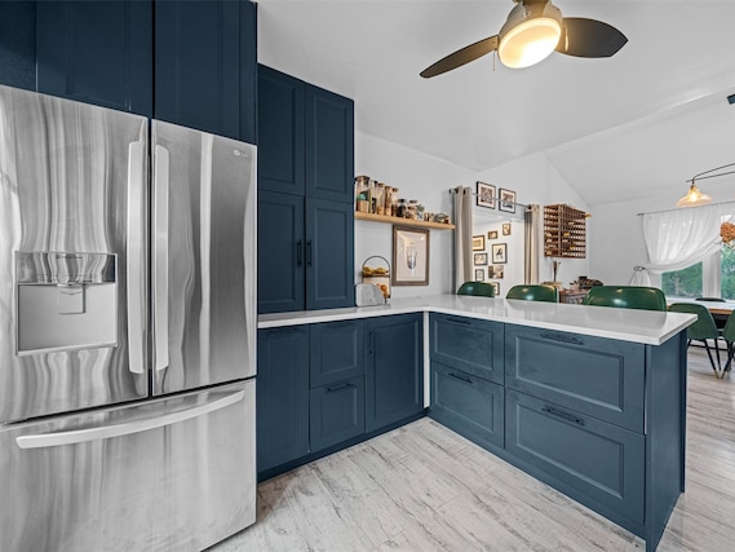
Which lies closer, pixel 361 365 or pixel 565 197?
pixel 361 365

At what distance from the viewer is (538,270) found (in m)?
4.95

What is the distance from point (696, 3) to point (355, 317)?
2.47 meters

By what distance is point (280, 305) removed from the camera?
7.01 ft

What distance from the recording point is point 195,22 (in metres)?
1.43

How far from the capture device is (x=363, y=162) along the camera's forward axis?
10.1 ft

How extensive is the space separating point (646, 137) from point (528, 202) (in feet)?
5.54

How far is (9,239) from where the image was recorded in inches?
39.2

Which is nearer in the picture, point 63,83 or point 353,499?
point 63,83

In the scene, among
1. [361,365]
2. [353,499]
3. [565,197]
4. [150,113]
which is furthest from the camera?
[565,197]

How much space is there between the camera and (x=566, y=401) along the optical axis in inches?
64.6

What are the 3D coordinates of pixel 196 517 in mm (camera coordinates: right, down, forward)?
(-709, 1005, 1319)

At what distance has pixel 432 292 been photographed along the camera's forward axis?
3659 mm

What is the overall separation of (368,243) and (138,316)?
212 cm

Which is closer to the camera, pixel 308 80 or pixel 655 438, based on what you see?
pixel 655 438

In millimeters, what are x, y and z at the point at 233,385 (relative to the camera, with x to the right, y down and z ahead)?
(-597, 487, 1407)

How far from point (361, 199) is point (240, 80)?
141cm

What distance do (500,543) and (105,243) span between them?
2027mm

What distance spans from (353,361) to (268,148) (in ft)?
5.03

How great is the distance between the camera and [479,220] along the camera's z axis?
4967mm

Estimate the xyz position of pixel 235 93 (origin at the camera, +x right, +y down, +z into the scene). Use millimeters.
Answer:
(-639, -887, 1535)

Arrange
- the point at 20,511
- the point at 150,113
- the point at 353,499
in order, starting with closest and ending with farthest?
the point at 20,511, the point at 150,113, the point at 353,499

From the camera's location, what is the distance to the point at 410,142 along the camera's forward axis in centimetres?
331
